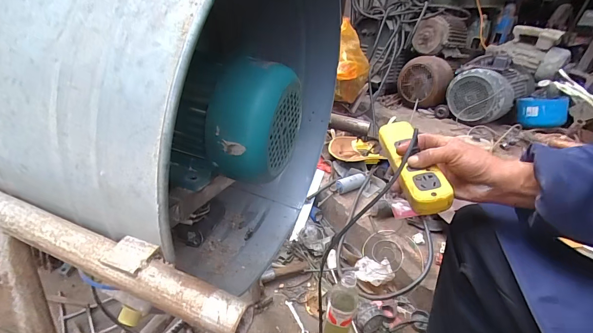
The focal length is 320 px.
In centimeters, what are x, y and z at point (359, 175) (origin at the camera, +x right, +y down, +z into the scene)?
(23.0, 3.1, 118.5)

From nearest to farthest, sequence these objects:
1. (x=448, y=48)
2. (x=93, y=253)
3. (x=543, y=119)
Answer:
1. (x=93, y=253)
2. (x=543, y=119)
3. (x=448, y=48)

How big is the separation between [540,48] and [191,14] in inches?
76.81

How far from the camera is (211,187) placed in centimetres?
39.4

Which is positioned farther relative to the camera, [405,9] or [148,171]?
[405,9]

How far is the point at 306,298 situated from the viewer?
91.9cm

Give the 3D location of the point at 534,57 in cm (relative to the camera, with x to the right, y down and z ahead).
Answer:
(116.9, -53.6, 158.9)

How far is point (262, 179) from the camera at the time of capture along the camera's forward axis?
0.367 metres

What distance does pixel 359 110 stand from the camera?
1600 mm

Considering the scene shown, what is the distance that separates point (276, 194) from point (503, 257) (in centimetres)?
34.3

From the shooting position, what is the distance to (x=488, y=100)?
1413mm

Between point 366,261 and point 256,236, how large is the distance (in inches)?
25.60

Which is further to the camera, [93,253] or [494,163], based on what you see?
[494,163]

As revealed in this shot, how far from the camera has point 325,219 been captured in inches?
48.02

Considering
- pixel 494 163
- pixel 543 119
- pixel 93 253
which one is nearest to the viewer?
pixel 93 253

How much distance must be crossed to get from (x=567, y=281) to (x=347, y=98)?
1.216 m

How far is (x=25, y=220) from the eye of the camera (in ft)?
0.789

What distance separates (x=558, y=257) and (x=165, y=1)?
552mm

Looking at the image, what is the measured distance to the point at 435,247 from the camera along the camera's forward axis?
0.945 meters

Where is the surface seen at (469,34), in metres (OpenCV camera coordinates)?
(1.043, -0.793, 1.948)

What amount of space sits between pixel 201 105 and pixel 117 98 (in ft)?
0.455

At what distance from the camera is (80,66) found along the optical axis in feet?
0.658

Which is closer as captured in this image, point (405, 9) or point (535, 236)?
point (535, 236)
